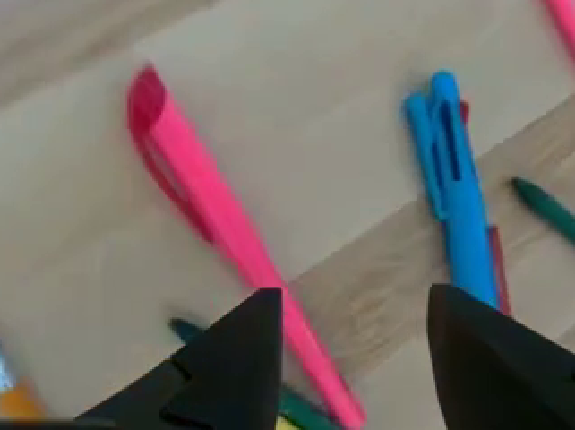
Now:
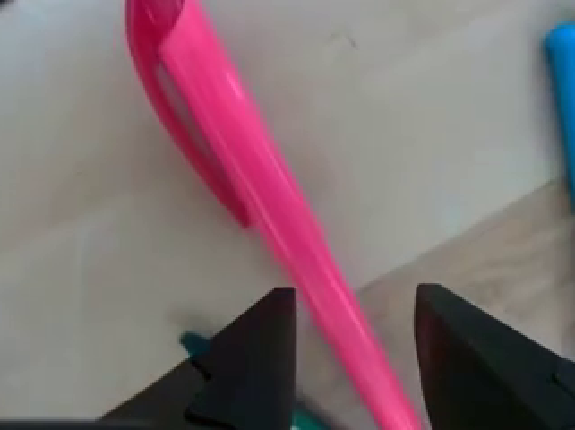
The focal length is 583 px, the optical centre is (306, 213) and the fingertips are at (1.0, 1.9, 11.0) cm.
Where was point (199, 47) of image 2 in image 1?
[177, 128]
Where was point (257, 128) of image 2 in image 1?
[217, 177]
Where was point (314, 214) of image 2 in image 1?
[258, 231]
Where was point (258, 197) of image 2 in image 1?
[219, 223]
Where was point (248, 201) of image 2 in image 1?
[213, 227]
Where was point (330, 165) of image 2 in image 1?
[265, 197]
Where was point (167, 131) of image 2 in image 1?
[155, 182]
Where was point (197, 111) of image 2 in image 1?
[178, 170]
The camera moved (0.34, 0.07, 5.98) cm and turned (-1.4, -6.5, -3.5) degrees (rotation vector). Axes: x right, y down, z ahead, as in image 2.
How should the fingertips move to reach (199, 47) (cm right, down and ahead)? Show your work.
Same point in image 1: (177, 128)
Lens distortion: small
Corrected for the turn = (177, 128) rotated by (1.4, 6.5, 3.5) degrees = (250, 109)
Shift in y = 109 − 47 = 62 px
Pixels from centre = 109 − 213 = -104 px
Depth = (focal length × move down − pixels from centre × move ahead) / shift = (583 × 0.07 − (-104) × 5.98) / 62 = (40.81 − (-621.92)) / 62 = 662.73 / 62 = 10.7 cm
Right of the camera = (x − centre x) × depth / focal length = (199 − 306) × 10.7 / 583 = -2.0 cm
Down from the camera = (y − centre y) × depth / focal length = (47 − 213) × 10.7 / 583 = -3.0 cm
From the fingertips = (right, down, depth) − fingertips = (-2.0, -3.0, 10.7) − (1.0, 1.9, 11.0) = (-3.0, -4.9, -0.3) cm
Between the fingers? no
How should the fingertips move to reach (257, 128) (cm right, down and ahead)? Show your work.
Same point in image 1: (217, 177)
Lens distortion: small
Corrected for the turn = (217, 177) rotated by (1.4, 6.5, 3.5) degrees = (286, 160)
Shift in y = 160 − 128 = 32 px
Pixels from centre = 160 − 213 = -53 px
Depth = (focal length × move down − pixels from centre × move ahead) / shift = (583 × 0.07 − (-53) × 5.98) / 32 = (40.81 − (-316.94)) / 32 = 357.75 / 32 = 11.2 cm
Right of the camera = (x − centre x) × depth / focal length = (257 − 306) × 11.2 / 583 = -0.9 cm
Down from the camera = (y − centre y) × depth / focal length = (128 − 213) × 11.2 / 583 = -1.6 cm
From the fingertips = (right, down, depth) − fingertips = (-0.9, -1.6, 11.2) − (1.0, 1.9, 11.0) = (-1.9, -3.5, 0.2) cm
Between the fingers? no
